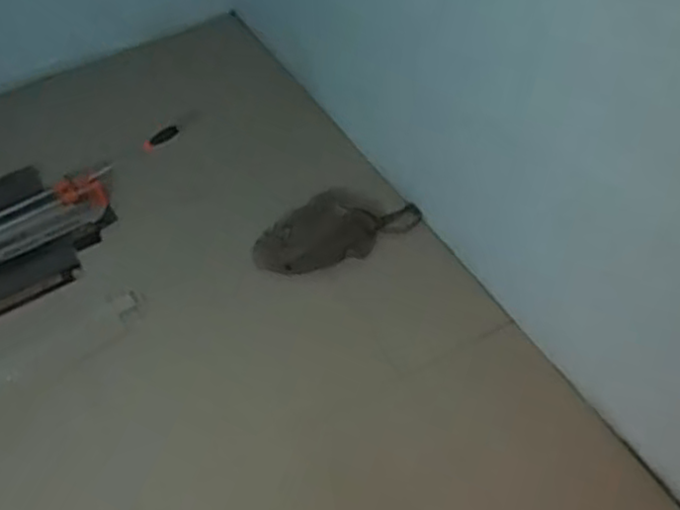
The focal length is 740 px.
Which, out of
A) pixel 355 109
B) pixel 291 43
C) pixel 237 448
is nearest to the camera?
pixel 237 448

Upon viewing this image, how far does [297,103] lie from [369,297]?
0.764 meters

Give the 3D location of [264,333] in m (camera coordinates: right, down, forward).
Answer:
(-0.166, 0.172, 1.613)

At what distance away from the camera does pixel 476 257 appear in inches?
66.28

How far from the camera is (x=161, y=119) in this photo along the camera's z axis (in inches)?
82.95

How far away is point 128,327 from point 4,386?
28.5 centimetres

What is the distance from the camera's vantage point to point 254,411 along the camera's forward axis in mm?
1495

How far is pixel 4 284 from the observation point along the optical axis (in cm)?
178.7

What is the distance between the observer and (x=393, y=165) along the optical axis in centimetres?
188.8

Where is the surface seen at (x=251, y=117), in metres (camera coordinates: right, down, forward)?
(-0.252, -0.393, 2.098)

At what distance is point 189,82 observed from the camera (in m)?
2.220

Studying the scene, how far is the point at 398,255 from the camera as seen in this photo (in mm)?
1744

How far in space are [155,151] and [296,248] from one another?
50.1 centimetres

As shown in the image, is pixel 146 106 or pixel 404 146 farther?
pixel 146 106

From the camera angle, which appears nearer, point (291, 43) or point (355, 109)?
point (355, 109)

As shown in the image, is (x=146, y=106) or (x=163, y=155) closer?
(x=163, y=155)

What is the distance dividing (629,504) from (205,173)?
1.235m

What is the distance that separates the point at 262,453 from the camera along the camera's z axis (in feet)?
4.726

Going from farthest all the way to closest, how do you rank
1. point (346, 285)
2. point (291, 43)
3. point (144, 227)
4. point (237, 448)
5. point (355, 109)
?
point (291, 43) → point (355, 109) → point (144, 227) → point (346, 285) → point (237, 448)

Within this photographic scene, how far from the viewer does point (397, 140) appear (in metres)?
1.900

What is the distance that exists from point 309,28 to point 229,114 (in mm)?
384

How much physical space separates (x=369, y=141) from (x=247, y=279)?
52.4cm

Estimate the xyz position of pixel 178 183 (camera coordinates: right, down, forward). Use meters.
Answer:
(-0.417, -0.185, 1.896)
